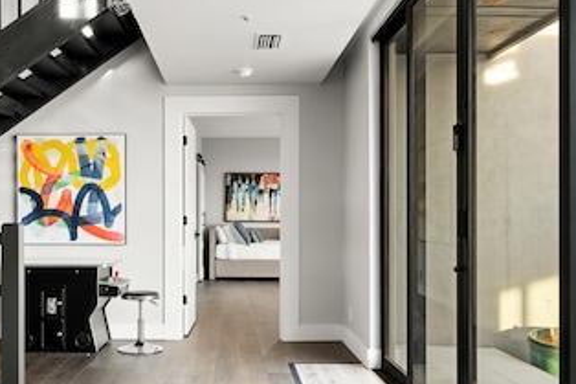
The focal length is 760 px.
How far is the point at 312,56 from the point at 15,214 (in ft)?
9.91

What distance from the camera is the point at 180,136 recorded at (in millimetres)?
6905

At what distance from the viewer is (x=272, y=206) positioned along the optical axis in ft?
44.8

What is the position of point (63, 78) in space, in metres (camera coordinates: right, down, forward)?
(-1.98, -1.01, 6.54)

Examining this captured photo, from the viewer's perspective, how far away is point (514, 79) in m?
3.09

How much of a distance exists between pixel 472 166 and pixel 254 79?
354cm

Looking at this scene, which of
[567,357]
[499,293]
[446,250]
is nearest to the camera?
[567,357]

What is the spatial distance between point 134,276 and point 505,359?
4284 mm

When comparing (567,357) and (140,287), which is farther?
(140,287)

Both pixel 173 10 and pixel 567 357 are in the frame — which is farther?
pixel 173 10

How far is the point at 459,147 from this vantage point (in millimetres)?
3634

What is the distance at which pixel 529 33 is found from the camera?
9.78 feet

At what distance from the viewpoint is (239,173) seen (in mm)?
13670

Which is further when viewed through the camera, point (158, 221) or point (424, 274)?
point (158, 221)

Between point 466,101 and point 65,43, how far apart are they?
3.30 metres

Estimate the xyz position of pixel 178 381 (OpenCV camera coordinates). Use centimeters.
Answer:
(-75, 129, 515)

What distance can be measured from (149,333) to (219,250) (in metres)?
5.87

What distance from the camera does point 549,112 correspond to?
9.14 ft

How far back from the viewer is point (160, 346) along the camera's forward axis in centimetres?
641

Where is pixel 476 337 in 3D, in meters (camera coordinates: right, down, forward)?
(0.81, 0.64, 3.46)

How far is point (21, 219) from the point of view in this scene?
6653 millimetres

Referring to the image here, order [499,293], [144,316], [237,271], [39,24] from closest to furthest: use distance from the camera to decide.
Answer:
1. [499,293]
2. [39,24]
3. [144,316]
4. [237,271]

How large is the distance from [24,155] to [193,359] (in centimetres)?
242
